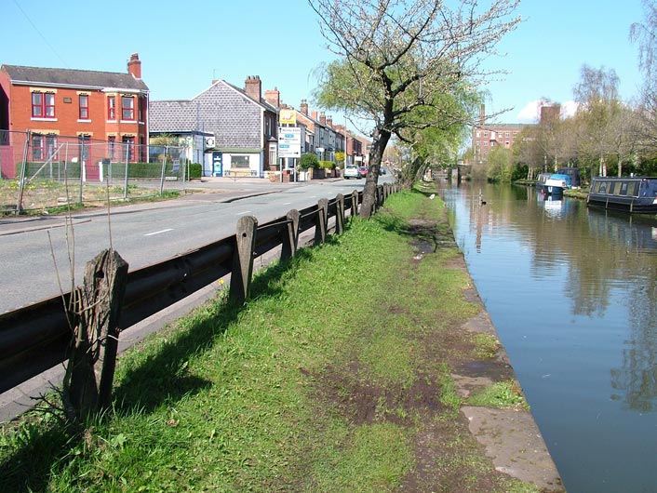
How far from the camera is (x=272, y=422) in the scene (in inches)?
178

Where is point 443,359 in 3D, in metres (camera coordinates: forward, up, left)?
(6.71, -1.19, -1.21)

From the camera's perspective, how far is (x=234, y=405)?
15.1ft

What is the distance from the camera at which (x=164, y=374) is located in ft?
15.4

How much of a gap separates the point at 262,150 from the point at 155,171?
118 ft

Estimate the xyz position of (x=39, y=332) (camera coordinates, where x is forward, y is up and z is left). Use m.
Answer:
(3.46, -0.47, 1.56)

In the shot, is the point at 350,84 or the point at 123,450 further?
the point at 350,84

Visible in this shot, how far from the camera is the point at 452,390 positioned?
19.0 feet

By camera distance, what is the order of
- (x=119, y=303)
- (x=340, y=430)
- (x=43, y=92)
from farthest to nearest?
(x=43, y=92) → (x=340, y=430) → (x=119, y=303)

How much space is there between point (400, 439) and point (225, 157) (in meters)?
60.9

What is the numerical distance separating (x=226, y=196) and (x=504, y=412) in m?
25.2

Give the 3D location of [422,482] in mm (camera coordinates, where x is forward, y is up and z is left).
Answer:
(4082, -1509, -598)

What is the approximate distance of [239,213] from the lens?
20688 mm

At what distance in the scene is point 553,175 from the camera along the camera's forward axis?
6650cm

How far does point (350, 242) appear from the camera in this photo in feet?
42.9

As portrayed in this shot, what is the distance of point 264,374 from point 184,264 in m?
1.17

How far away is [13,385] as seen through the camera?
11.0 ft

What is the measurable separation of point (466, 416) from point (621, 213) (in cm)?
3829

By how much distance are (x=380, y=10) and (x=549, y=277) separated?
7.53 metres

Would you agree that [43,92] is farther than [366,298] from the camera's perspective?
Yes

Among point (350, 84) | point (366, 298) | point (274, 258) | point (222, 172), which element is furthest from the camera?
point (222, 172)

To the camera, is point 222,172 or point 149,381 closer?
point 149,381

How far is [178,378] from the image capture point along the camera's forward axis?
471 centimetres
